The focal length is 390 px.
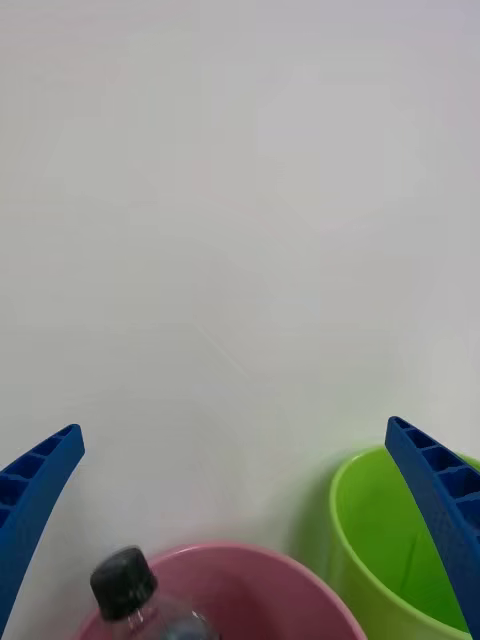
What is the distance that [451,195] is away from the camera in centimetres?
31.5

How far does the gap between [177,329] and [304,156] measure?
0.128 metres

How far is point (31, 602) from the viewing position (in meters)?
0.214

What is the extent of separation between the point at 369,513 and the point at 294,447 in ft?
0.427

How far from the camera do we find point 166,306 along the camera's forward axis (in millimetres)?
209

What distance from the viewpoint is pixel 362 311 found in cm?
29.8

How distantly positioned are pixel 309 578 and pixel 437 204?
0.284 meters

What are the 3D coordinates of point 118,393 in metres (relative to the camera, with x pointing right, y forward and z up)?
(-0.063, 0.206, -0.037)

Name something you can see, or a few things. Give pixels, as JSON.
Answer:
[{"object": "cap", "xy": [121, 580]}]

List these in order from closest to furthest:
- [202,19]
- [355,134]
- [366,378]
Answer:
[202,19] < [355,134] < [366,378]

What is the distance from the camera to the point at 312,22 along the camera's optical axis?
21.9 centimetres

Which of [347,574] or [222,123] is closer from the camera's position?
[222,123]

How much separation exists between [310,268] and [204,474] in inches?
5.97

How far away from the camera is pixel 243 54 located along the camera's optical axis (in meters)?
0.205

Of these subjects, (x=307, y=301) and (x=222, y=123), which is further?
(x=307, y=301)

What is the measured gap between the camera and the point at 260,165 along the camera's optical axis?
222 millimetres

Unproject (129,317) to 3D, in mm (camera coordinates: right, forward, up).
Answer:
(-56, 201, 2)

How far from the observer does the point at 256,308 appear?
0.239m
